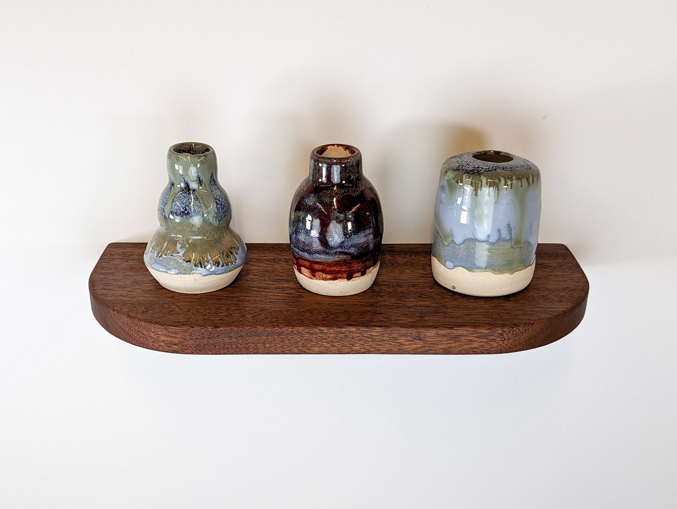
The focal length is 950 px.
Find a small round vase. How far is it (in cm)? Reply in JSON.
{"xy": [335, 223], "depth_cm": 61.2}
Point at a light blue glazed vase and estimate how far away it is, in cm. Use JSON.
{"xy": [193, 226], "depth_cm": 62.6}
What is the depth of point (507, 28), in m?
0.645
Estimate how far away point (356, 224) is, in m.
0.615
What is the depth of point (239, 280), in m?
0.659
